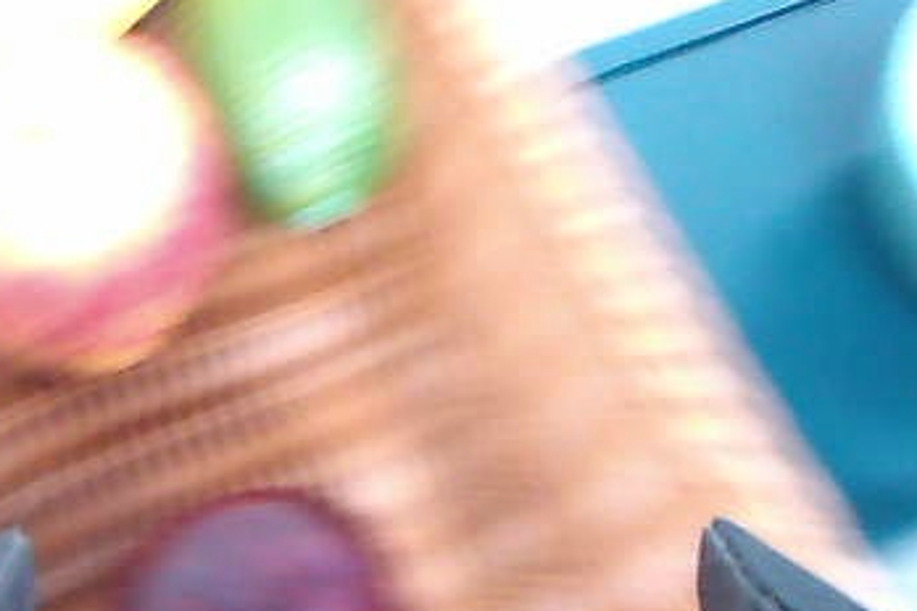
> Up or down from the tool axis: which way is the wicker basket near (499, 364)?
down
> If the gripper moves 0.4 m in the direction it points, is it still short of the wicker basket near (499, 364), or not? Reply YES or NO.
NO
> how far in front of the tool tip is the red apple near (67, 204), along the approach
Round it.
13 cm
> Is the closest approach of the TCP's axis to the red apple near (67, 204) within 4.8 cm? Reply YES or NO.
NO
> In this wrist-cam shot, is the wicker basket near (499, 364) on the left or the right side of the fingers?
right
